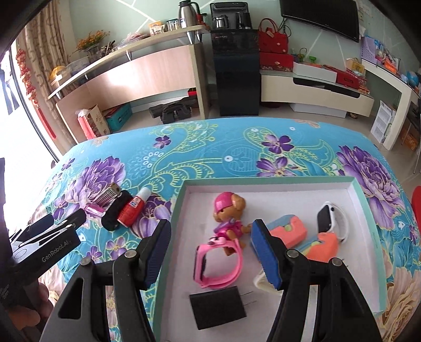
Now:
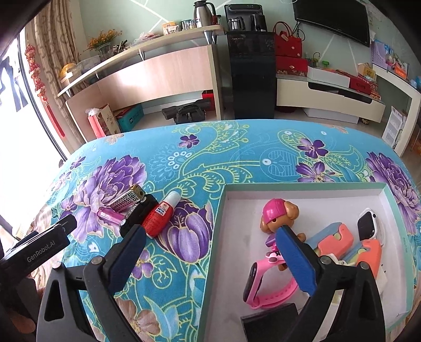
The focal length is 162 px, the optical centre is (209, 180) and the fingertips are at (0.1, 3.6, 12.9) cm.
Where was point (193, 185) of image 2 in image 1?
[162, 181]
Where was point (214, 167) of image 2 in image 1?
[180, 165]
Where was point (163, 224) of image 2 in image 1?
[135, 215]
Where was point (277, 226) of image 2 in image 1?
[227, 216]
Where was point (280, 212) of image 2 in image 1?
[227, 204]
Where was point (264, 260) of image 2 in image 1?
[205, 243]
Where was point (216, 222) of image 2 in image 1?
[173, 212]
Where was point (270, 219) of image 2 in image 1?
[219, 209]
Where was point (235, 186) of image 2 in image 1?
[191, 181]
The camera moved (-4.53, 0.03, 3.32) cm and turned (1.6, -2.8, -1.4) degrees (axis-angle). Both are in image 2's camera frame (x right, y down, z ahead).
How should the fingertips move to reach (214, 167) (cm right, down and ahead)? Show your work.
Match in image 1: (180, 165)
Lens distortion: small
Corrected for the turn = (180, 165) rotated by (-1.6, 2.8, 1.4) degrees = (188, 169)
Parallax in x = 188 - 214 = -26 px
Pixels from centre = 188 - 209 = -21 px
Depth = (focal length * move right - pixels from centre * move ahead) / parallax = (162 * (-4.53) - (-21) * 3.32) / (-26) = (-733.86 - (-69.72)) / (-26) = -664.14 / (-26) = 25.5 cm
Right of the camera = (x - centre x) * depth / focal length = (214 - 209) * 25.5 / 162 = 0.8 cm
Down from the camera = (y - centre y) * depth / focal length = (167 - 180) * 25.5 / 162 = -2.0 cm
From the fingertips = (right, down, depth) - fingertips = (0.8, -2.0, 25.5) - (0.1, 3.6, 12.9) = (0.7, -5.6, 12.6) cm
Between the fingers? no
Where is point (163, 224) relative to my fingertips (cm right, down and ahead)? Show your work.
Match in image 1: (135, 215)
Lens distortion: too large to triangulate
Depth ≈ 20.1 cm
Right of the camera ≈ -6.1 cm
Down from the camera ≈ 5.7 cm
From the fingertips = (right, down, depth) - fingertips = (-6.1, 5.7, 20.1) - (0.1, 3.6, 12.9) = (-6.2, 2.1, 7.2) cm
Between the fingers? no
